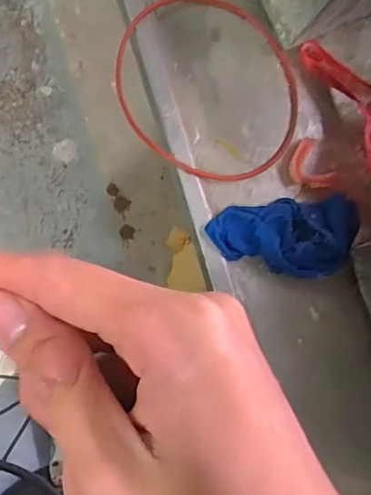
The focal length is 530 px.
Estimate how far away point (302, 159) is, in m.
0.608
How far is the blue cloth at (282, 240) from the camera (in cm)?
59.6
